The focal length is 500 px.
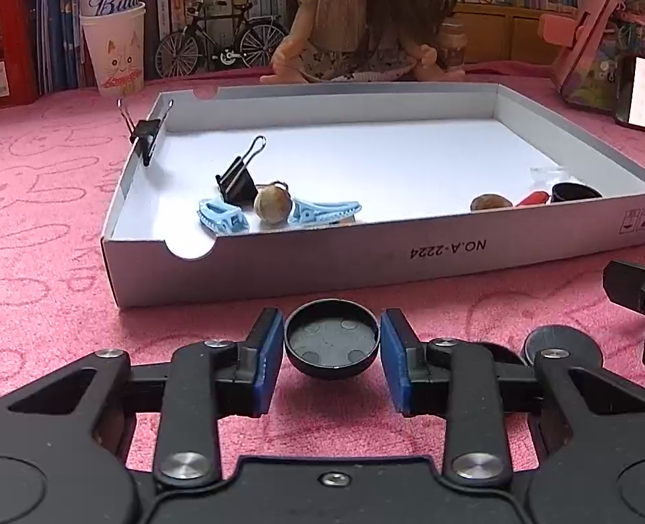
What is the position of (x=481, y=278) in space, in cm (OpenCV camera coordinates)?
(7.4, 0.9, 22.7)

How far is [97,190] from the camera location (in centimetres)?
30.3

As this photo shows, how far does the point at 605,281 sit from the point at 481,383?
0.137 metres

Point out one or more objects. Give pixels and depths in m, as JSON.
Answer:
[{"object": "round black lid", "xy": [332, 338], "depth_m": 0.171}]

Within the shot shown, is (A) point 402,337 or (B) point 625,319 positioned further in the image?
(B) point 625,319

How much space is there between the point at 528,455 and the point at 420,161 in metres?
0.235

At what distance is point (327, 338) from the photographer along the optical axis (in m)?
0.171

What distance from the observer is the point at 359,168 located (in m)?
0.329

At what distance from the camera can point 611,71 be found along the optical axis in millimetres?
446

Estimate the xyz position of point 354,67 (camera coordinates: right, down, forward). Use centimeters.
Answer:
(3.4, -20.9, 50.9)

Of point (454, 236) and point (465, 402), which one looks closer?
point (465, 402)

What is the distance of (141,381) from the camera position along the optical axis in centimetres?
9.5

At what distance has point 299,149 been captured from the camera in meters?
0.351

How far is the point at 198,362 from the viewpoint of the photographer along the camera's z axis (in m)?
0.096

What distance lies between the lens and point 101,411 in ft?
0.249

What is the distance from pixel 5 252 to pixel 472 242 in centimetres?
24.4

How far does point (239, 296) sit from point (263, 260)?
0.84 inches

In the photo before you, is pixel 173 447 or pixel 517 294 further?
pixel 517 294
